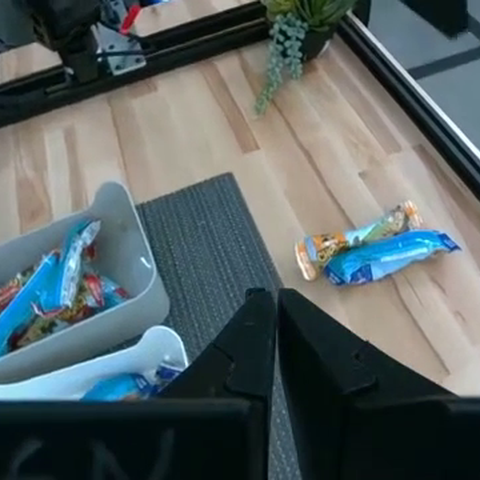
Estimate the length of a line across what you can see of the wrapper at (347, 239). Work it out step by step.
Physical span ~ 13.5 cm
Edge pixels: (299, 263), (415, 207)
Span in pixels = sqrt((415 - 299)**2 + (263 - 207)**2) = 129 px
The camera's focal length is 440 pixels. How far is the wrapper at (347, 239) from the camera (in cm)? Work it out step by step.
Distance = focal length * physical span / span in pixels = 440 * 13.5 / 129 = 46.0 cm
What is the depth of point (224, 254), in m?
0.463
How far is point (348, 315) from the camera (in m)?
0.412
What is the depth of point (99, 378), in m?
0.376
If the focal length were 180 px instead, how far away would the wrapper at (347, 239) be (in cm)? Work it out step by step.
Distance = focal length * physical span / span in pixels = 180 * 13.5 / 129 = 18.8 cm
